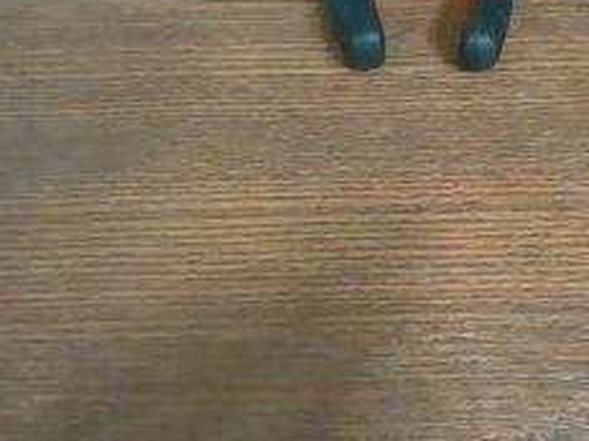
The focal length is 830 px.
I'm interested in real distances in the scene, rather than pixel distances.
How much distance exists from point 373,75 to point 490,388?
0.092 m

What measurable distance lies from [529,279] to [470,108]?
52 mm

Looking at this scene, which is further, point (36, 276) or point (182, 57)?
point (182, 57)

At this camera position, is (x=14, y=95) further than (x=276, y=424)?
Yes

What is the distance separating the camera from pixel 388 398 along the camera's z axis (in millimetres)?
192

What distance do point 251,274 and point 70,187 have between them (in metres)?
0.055

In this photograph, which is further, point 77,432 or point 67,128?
point 67,128

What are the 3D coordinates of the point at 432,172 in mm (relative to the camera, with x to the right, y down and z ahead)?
(37, -13, 217)

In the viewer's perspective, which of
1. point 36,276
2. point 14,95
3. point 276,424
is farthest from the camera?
point 14,95

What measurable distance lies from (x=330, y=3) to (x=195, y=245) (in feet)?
0.262

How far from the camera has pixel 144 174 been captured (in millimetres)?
223

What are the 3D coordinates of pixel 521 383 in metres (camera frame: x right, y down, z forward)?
(0.053, 0.038, 0.191)

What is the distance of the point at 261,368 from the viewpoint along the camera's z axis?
0.648 feet

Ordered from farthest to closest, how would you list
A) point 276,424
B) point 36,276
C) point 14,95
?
point 14,95
point 36,276
point 276,424

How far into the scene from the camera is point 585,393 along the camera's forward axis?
18.9 centimetres

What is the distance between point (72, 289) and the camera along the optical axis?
0.210 metres

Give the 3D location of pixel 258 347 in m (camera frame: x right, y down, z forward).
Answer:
(-0.008, 0.029, 0.200)

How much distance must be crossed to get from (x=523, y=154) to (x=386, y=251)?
0.154 feet

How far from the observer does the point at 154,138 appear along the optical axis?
228mm

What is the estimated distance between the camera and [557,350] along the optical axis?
194 mm

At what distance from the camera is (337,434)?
19.0 cm

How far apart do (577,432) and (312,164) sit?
0.304ft

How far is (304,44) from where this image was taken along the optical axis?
0.239m
